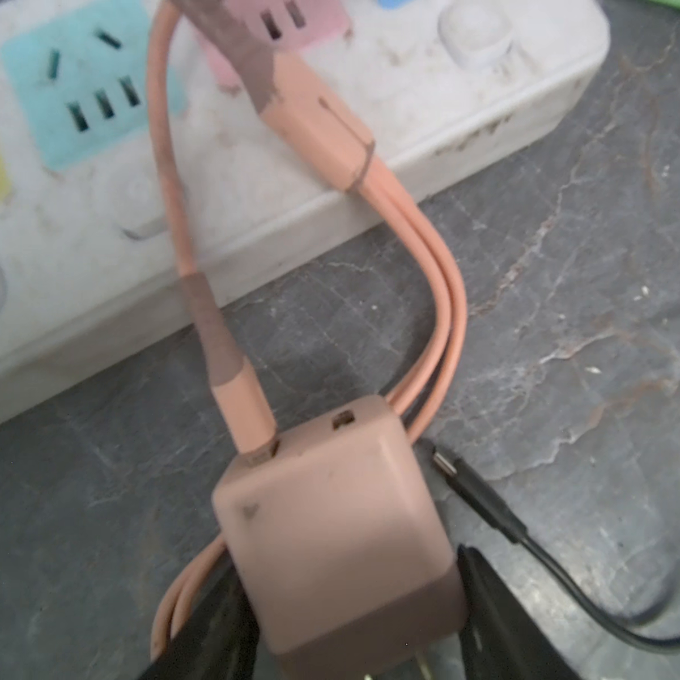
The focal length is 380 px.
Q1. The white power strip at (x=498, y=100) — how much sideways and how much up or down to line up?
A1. 3.2 cm to the right and 9.5 cm up to line up with the white power strip at (x=498, y=100).

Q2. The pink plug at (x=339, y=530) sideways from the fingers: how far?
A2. For the pink plug at (x=339, y=530): 0.4 cm to the left.

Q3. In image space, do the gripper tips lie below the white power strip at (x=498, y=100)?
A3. Yes.

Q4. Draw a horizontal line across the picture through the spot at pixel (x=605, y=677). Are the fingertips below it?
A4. No.

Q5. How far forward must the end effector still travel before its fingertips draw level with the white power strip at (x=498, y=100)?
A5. Looks like 4.1 cm.

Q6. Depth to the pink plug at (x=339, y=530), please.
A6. Around 7.4 cm.

